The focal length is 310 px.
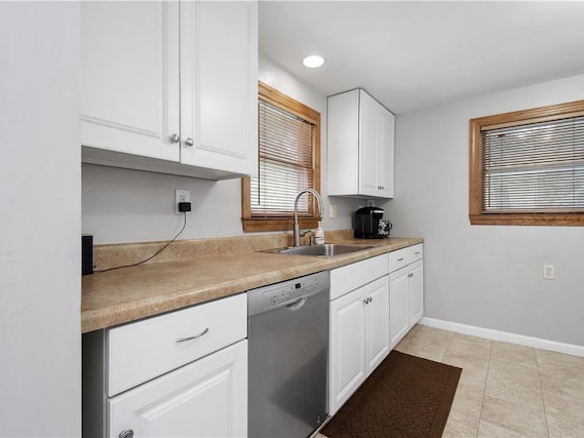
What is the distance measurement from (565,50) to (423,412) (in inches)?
99.5

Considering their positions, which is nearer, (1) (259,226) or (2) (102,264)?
(2) (102,264)

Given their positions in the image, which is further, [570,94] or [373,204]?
[373,204]

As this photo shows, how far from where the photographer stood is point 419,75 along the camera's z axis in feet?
8.06

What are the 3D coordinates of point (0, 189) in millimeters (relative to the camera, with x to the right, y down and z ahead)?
(-431, -44, 443)

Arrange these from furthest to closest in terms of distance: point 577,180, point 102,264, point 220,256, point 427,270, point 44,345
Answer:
point 427,270
point 577,180
point 220,256
point 102,264
point 44,345

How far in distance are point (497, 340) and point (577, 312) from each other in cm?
63

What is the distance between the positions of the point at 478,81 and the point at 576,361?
2330 mm

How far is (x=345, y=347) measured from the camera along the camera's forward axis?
5.56ft

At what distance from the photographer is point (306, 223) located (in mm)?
2565

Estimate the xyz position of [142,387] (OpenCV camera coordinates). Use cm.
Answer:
(-38, 42, 76)

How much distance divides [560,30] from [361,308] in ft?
6.79

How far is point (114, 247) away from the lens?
4.23 ft

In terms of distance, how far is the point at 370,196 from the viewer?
3136mm

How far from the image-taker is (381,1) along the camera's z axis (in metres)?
1.61

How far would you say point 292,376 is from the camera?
129 centimetres

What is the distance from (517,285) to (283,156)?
235 cm

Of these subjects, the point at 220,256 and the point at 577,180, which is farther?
the point at 577,180

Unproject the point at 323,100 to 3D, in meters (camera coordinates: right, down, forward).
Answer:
(0.28, -1.08, 2.80)

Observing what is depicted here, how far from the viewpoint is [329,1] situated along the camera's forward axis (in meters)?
1.60

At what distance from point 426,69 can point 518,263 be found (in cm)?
185

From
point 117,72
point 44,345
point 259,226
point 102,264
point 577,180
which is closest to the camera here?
point 44,345

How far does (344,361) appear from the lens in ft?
5.54
